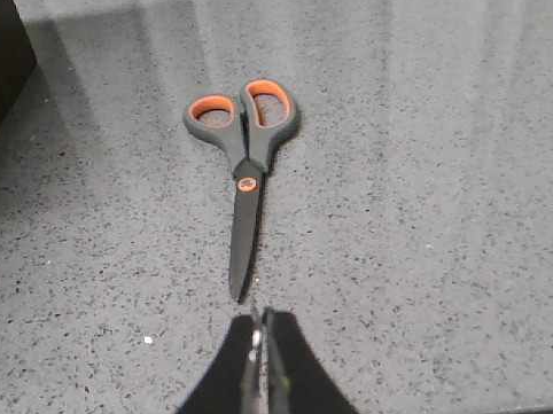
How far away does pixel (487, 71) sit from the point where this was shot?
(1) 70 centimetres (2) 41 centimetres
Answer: 2
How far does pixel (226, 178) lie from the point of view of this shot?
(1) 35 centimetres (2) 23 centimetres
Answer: 1
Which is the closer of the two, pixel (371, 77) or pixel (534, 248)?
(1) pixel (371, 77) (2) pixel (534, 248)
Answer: 2
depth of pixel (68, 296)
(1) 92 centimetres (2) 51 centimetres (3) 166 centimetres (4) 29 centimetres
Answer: 4
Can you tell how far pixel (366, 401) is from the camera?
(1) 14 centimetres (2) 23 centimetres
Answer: 2
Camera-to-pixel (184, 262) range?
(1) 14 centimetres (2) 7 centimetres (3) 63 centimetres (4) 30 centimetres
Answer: 4
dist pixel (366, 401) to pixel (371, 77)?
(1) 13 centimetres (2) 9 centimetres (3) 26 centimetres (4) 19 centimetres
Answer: 3
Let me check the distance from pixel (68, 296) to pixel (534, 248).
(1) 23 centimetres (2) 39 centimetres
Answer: 1
